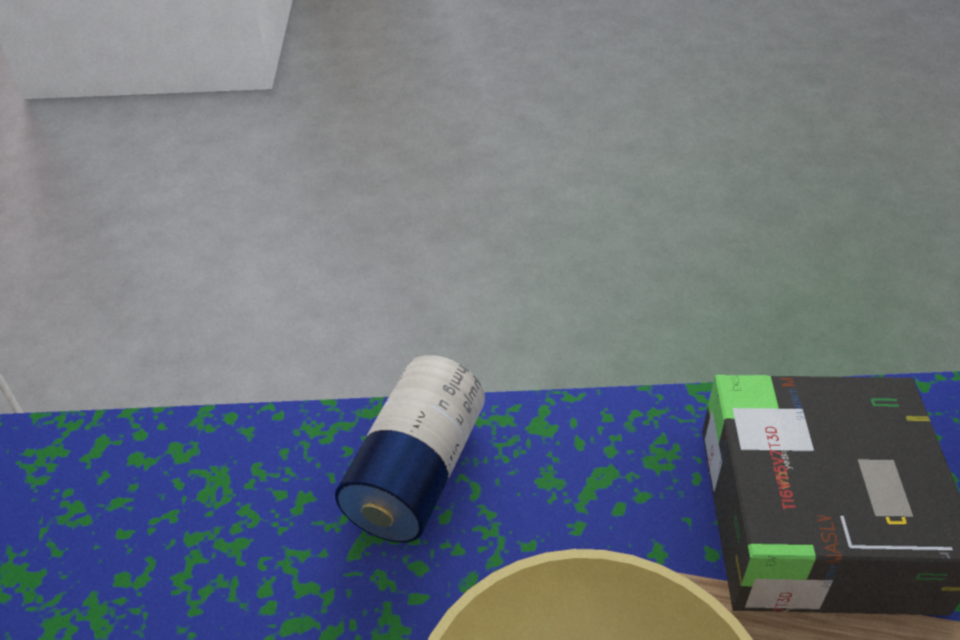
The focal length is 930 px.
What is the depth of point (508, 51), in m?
2.233
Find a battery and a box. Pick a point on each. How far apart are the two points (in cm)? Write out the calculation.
Battery: pixel (411, 450), depth ≈ 31.3 cm
Box: pixel (832, 496), depth ≈ 29.3 cm
Offset in the image plane ≈ 13.5 cm
Depth offset = 31.3 - 29.3 = 2.0 cm
Total distance = √(offset in the image plane² + depth offset²) = √(13.5² + 2.0²) = 13.6 cm
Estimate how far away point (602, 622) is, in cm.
28.7
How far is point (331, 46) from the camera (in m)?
2.271
